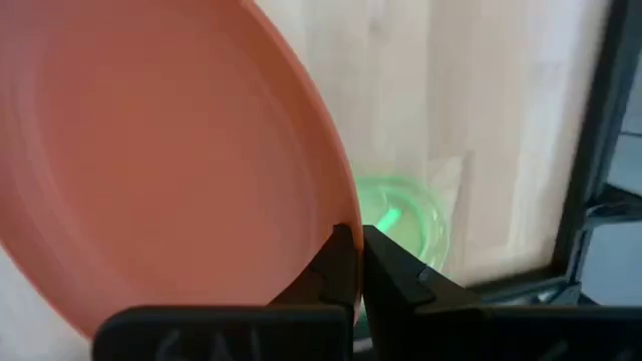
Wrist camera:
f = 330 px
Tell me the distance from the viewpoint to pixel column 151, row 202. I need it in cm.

about 14.2 cm

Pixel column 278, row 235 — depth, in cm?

about 13.0 cm

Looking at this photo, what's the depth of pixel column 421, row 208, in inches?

about 12.1 in

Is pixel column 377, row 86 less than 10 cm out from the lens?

no

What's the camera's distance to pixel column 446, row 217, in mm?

about 318 mm

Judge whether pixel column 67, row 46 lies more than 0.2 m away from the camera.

no

